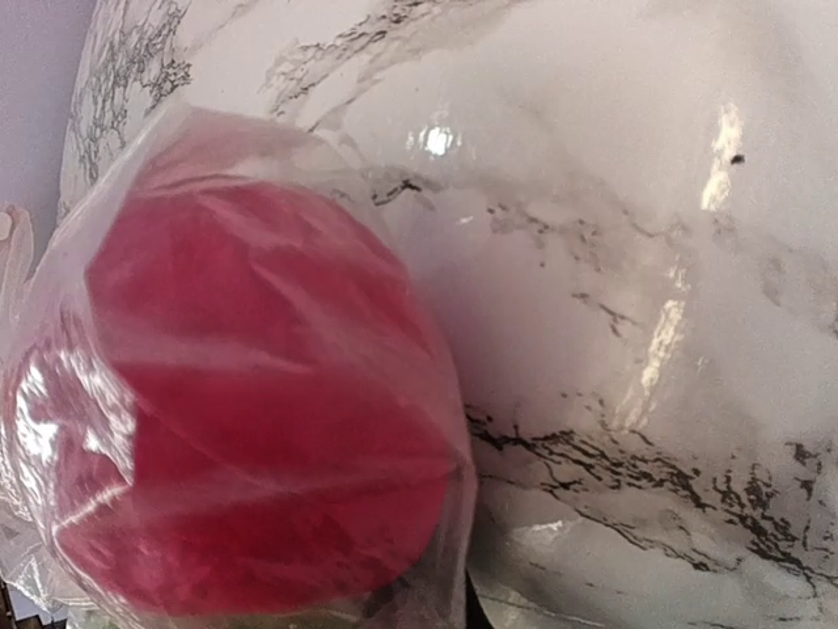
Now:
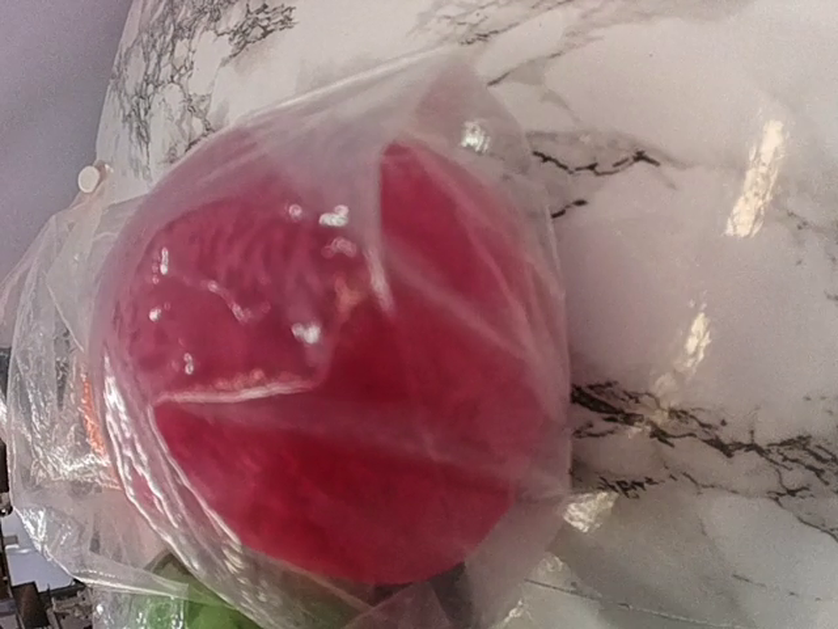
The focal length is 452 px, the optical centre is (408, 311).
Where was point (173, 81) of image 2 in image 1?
[113, 127]
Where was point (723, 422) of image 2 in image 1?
[489, 418]
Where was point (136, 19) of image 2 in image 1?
[88, 60]
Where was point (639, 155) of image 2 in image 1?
[405, 183]
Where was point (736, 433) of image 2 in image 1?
[502, 427]
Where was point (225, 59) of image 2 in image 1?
[147, 110]
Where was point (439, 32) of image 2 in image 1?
[278, 87]
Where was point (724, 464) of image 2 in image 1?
[498, 457]
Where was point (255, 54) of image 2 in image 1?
[167, 107]
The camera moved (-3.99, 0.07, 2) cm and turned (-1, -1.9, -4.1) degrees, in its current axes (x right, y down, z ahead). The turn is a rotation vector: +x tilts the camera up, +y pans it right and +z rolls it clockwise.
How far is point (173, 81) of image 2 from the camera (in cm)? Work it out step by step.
In image 1: (113, 127)
Lens distortion: too large to triangulate
Depth ~ 25.9 cm
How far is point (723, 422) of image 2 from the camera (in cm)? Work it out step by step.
In image 1: (489, 418)
Lens distortion: too large to triangulate
Depth ~ 6.7 cm
